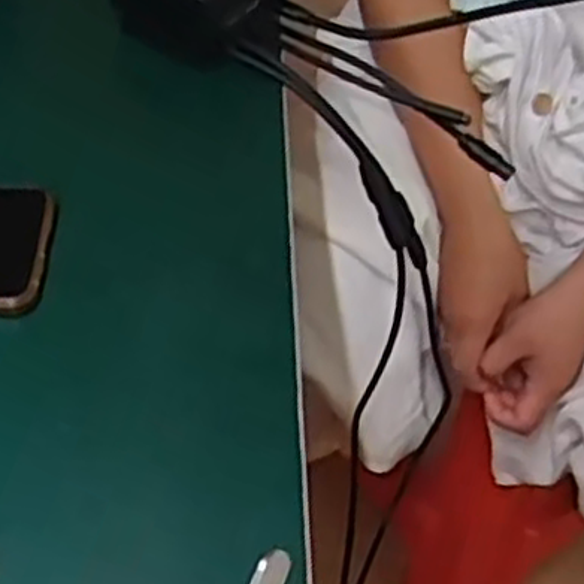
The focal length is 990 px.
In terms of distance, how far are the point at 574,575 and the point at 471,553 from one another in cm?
11.2

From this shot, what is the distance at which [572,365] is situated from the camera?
0.76 meters

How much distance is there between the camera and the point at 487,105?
2.493 feet

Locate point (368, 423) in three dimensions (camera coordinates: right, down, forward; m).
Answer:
(0.055, 0.097, 0.738)

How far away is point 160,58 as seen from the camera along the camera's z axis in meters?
0.56

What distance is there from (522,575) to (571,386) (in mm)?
397

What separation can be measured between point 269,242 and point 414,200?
27.7cm

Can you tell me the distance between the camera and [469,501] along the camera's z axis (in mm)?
1030

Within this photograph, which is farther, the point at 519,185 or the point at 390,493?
the point at 390,493

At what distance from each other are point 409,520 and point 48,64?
2.135 feet

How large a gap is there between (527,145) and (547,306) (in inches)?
4.65

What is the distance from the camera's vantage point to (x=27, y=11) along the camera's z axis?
0.59 metres

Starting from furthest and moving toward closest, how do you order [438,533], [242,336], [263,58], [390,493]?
1. [438,533]
2. [390,493]
3. [263,58]
4. [242,336]

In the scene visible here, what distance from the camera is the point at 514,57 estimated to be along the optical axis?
0.72m

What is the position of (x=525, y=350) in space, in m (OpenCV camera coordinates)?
(0.169, 0.043, 0.745)

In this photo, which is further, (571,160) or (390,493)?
(390,493)

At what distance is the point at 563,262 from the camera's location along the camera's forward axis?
0.80 metres

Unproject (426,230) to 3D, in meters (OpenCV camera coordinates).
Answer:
(0.098, -0.045, 0.744)

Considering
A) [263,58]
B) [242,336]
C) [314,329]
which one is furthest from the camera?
[314,329]

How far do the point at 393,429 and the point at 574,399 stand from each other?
0.432 ft

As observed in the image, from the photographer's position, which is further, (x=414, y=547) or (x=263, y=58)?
(x=414, y=547)

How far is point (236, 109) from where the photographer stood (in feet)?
1.81

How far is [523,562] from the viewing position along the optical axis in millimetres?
1066
